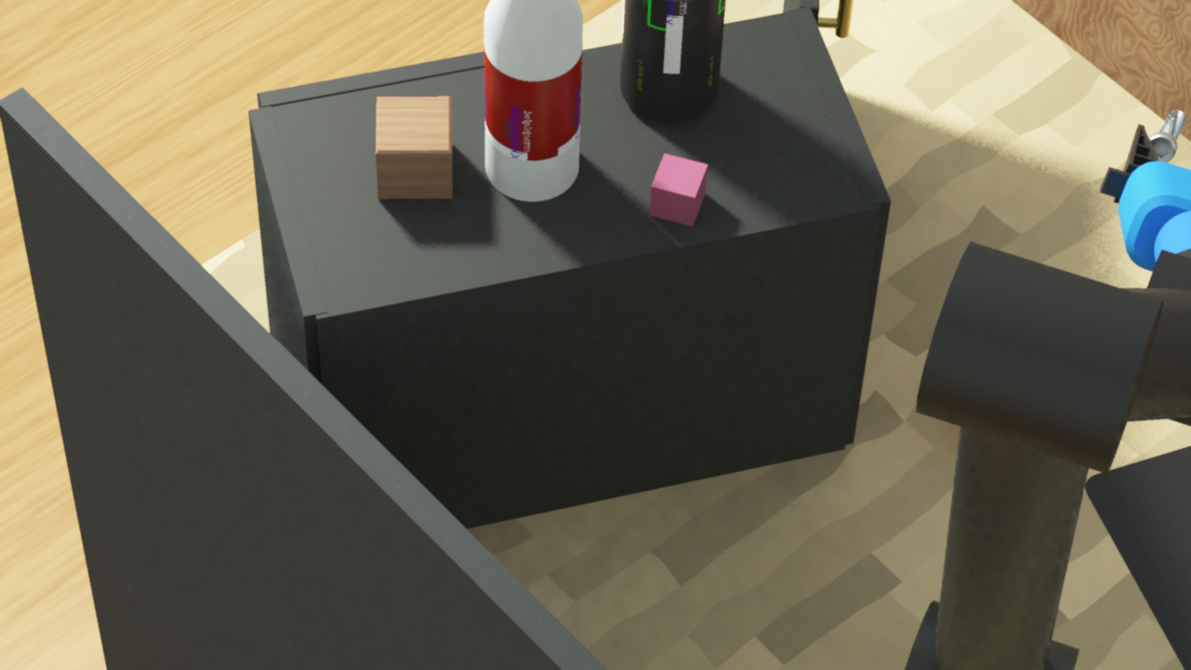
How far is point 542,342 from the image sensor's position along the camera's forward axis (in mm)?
2034

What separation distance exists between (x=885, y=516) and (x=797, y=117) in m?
0.309

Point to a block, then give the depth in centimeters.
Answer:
(678, 190), 198.4 centimeters

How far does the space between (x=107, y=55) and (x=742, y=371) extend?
136.0cm

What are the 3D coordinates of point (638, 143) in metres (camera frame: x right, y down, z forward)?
(0.028, -0.124, 2.044)

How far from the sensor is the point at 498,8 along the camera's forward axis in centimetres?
189.9

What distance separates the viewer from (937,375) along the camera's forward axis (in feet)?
4.811

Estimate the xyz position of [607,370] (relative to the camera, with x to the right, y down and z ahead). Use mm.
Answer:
(8, 23, 2078)

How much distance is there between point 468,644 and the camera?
1.906 m

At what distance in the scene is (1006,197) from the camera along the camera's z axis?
2374 mm

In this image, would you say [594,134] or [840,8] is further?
[840,8]

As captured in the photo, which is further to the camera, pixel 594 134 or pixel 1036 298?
pixel 594 134

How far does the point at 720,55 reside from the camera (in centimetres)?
203.4

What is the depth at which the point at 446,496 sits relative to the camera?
2144 mm

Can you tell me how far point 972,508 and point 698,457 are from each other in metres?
0.592

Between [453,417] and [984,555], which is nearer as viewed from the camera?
[984,555]

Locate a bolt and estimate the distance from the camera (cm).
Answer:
[1168,136], 193.8 cm

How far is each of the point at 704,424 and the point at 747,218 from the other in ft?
0.667

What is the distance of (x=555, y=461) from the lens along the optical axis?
7.041ft
